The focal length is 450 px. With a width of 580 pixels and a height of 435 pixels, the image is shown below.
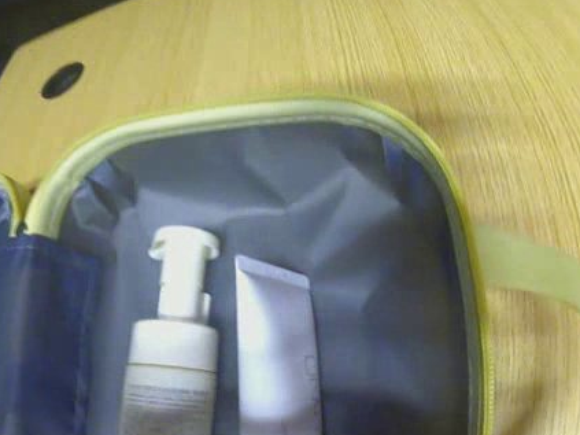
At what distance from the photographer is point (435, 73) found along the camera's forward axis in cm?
29.2

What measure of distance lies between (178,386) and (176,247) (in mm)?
82

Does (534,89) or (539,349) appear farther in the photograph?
(534,89)

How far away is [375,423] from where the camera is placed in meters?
0.18

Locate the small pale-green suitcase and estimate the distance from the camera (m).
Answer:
(462, 239), 0.156 m

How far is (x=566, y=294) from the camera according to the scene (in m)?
0.20

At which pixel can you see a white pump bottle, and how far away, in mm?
[166,404], 176 mm

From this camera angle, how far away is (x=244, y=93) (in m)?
0.32

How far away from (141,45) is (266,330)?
33.7 centimetres

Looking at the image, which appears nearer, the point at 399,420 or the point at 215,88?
the point at 399,420

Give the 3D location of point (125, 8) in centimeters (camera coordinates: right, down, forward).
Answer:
(-16.8, -27.9, 42.5)

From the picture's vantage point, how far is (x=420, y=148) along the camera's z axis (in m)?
0.18

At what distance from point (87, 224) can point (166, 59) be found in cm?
20.4

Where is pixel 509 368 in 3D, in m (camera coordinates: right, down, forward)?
(0.118, 0.081, 0.197)

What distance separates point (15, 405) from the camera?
162 mm

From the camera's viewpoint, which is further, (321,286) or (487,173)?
(487,173)

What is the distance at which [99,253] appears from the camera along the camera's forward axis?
247 millimetres

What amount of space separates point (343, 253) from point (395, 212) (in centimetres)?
3.6

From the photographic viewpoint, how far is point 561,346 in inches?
7.56

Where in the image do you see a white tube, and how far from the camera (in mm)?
(277, 423), 175 mm
